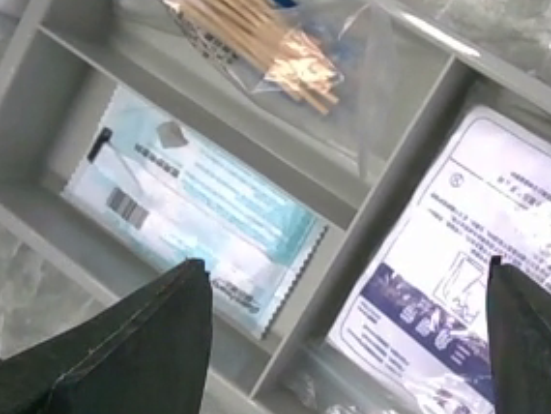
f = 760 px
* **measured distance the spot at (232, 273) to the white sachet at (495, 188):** 113 mm
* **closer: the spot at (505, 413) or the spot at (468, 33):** the spot at (505, 413)
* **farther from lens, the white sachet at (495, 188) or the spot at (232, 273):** the spot at (232, 273)
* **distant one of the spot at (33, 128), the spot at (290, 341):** the spot at (33, 128)
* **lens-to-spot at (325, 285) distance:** 254 mm
